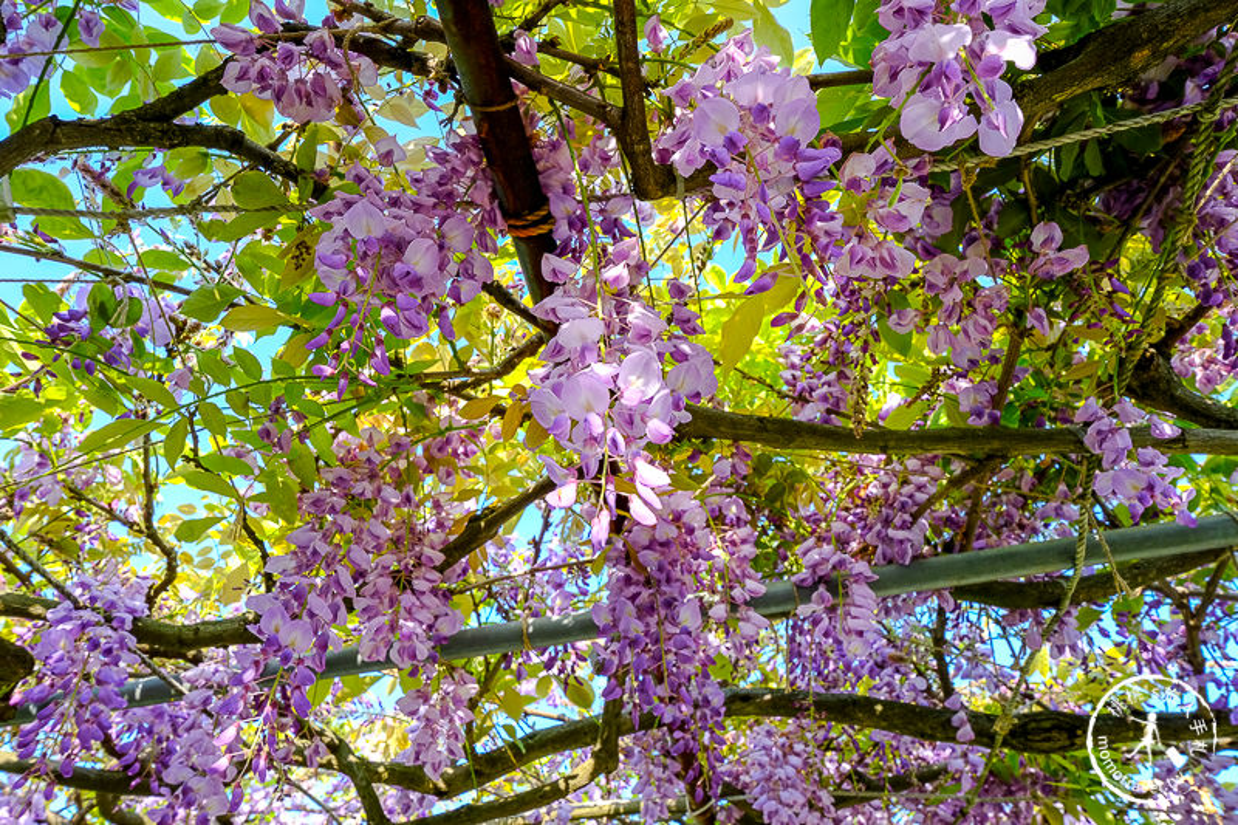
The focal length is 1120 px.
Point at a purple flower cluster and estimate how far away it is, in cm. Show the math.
Position in the image: (375, 579)
Endpoints: (372, 431), (406, 759)
Apparent span = sqrt((406 - 372)^2 + (759 - 431)^2) = 330 px
Actual span: about 30.0 cm
Depth = focal length * actual span / apparent span = 1120 * 30.0 / 330 = 101.8 cm
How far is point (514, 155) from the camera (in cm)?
73.1
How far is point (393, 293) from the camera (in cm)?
69.9
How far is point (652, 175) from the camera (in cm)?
71.2
